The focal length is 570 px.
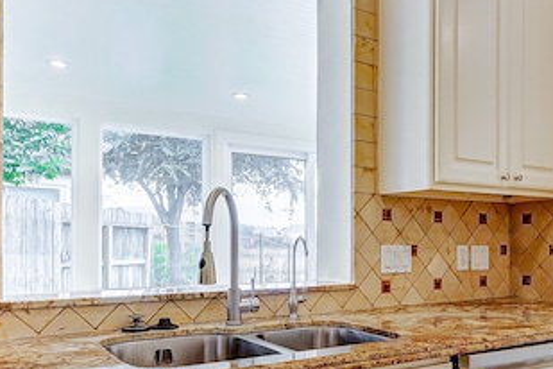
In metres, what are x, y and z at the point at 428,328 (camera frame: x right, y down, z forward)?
(0.49, 0.46, 1.77)

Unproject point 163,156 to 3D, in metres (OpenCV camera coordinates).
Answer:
(-1.11, -0.27, 5.89)

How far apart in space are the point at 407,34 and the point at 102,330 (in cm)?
151

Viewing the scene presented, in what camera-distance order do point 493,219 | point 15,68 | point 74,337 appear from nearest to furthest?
point 74,337 → point 493,219 → point 15,68

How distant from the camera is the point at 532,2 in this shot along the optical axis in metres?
2.31

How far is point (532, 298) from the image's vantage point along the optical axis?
254 cm

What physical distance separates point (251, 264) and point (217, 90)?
170cm

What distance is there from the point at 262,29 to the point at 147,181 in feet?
7.54

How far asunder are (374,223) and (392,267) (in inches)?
8.1

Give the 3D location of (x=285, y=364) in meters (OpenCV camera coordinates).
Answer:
(0.02, 0.42, 1.30)

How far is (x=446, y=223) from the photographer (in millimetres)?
2482

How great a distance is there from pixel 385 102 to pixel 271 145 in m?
4.15

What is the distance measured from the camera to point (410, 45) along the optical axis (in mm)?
2174

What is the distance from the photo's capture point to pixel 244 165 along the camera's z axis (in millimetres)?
6310

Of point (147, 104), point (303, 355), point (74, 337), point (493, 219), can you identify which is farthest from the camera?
point (147, 104)

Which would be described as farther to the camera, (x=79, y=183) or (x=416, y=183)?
(x=79, y=183)

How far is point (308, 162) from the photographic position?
6.69 metres

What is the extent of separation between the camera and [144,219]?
5.72 meters

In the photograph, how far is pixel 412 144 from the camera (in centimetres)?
213

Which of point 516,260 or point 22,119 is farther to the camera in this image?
point 22,119

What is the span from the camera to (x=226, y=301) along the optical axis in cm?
195

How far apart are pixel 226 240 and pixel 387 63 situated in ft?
12.3

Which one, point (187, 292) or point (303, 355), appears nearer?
point (303, 355)
